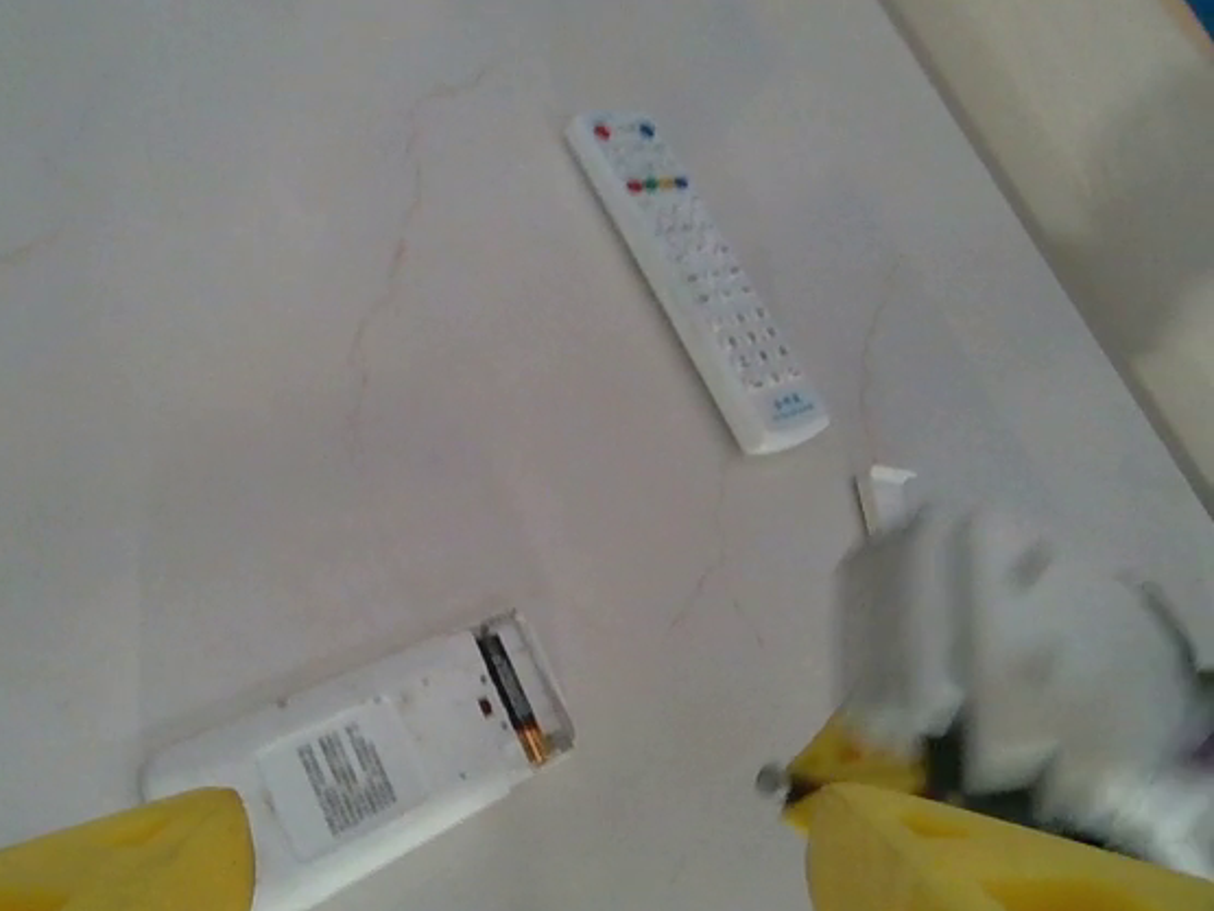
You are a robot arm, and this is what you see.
> length the white remote control please
Roughly is fine.
18 cm.
